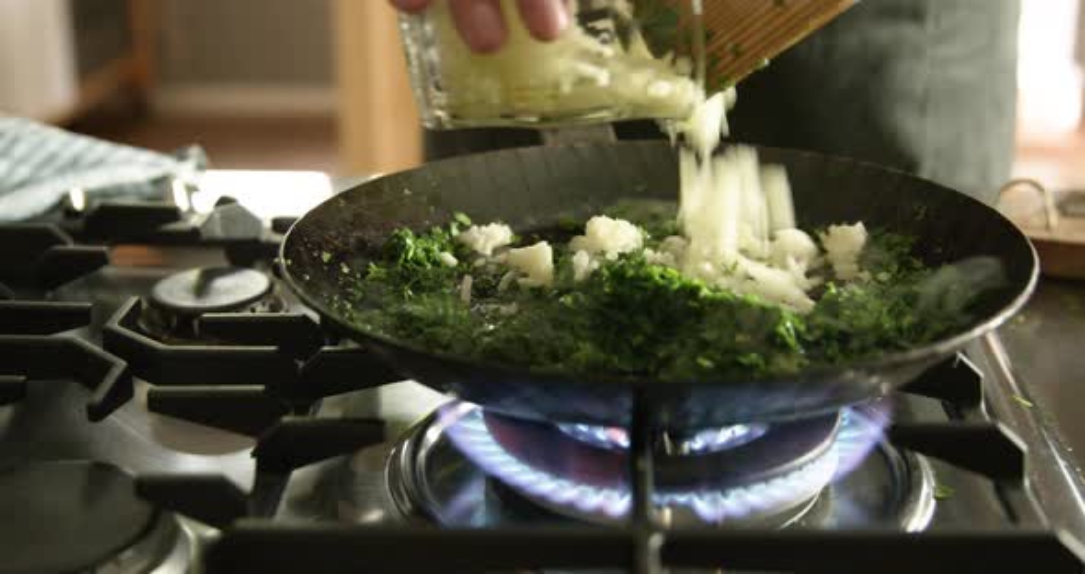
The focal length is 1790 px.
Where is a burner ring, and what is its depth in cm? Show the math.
Pixel: (806, 492)
Edge pixels: (387, 481), (933, 486)
Size in the image = √((933 − 387)² + (486 − 481)²) = 546 px
Real size ≈ 18.7 cm
Distance = focal length × real size ÷ size in the image = 1790 × 18.7 ÷ 546 = 61.3 cm
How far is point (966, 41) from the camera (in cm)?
94.6
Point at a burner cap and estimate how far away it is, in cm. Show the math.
Pixel: (210, 289)
Edge pixels: (151, 297), (271, 284)
Size in the image = √((271 − 151)² + (297 − 284)²) = 121 px
Real size ≈ 5.1 cm
Distance = focal length × real size ÷ size in the image = 1790 × 5.1 ÷ 121 = 75.4 cm
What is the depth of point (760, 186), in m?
0.788
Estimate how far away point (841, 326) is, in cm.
65.1
